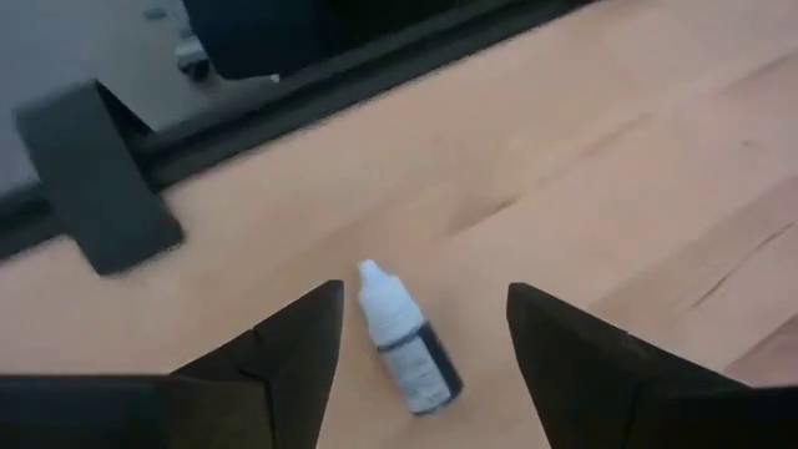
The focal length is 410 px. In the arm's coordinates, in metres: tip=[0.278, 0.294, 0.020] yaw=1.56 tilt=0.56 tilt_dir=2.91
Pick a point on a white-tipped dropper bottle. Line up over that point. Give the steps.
White-tipped dropper bottle: at (405, 337)
Where the gripper would land: (415, 296)
Gap right in the picture ≈ -0.005 m
Gap up in the picture ≈ -0.012 m
Picture right, in the arm's axes = (cos(yaw), sin(yaw)) = (cos(1.56), sin(1.56)) = (0.011, 1.000)
Picture up, in the arm's axes = (-sin(yaw), cos(yaw)) = (-1.000, 0.011)
Move = gap right * picture right + gap up * picture up = -0.005 * (0.011, 1.000) + (-0.012) * (-1.000, 0.011) = (0.012, -0.005) m
New position = tip + move = (0.278, 0.294) + (0.012, -0.005) = (0.290, 0.289) m
Distance to move = sqrt(0.012^2 + (-0.005)^2) = 0.013 m
Lined up to begin with (within 0.02 m)? 0.013 < 0.02, so yes
